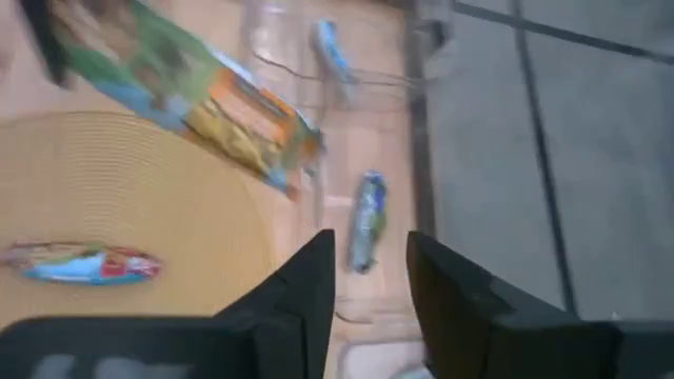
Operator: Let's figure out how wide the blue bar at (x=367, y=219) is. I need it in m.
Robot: 0.041 m
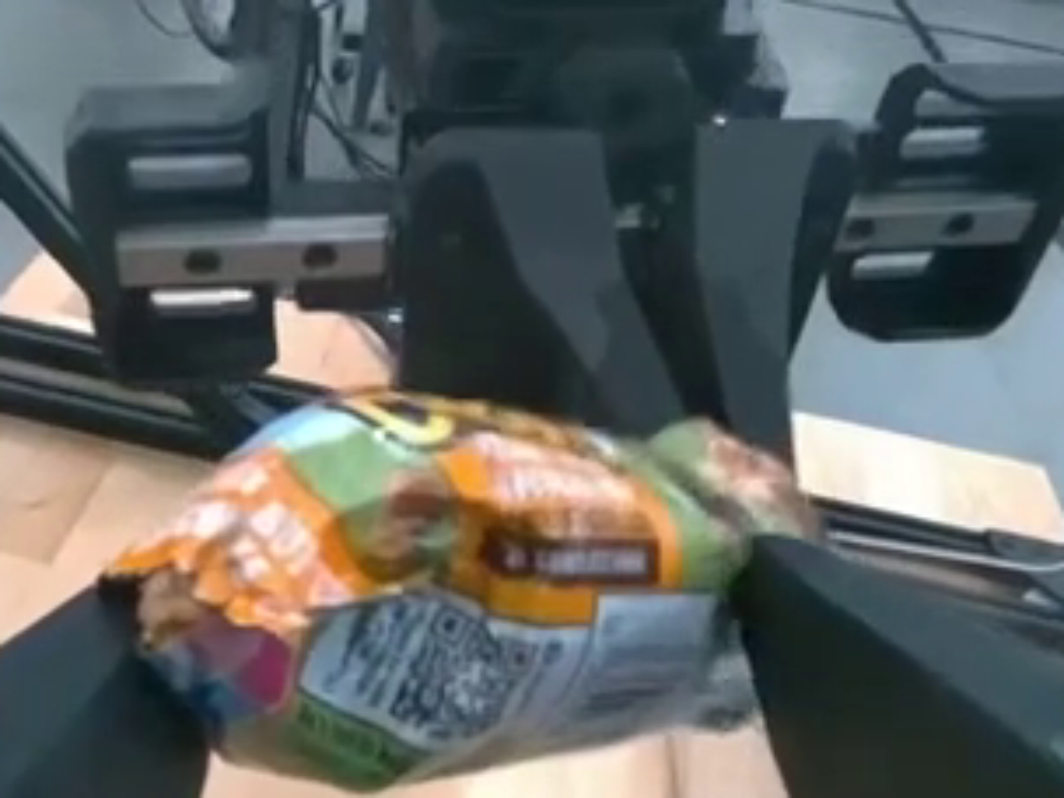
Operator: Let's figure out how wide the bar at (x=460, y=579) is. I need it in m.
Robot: 0.035 m
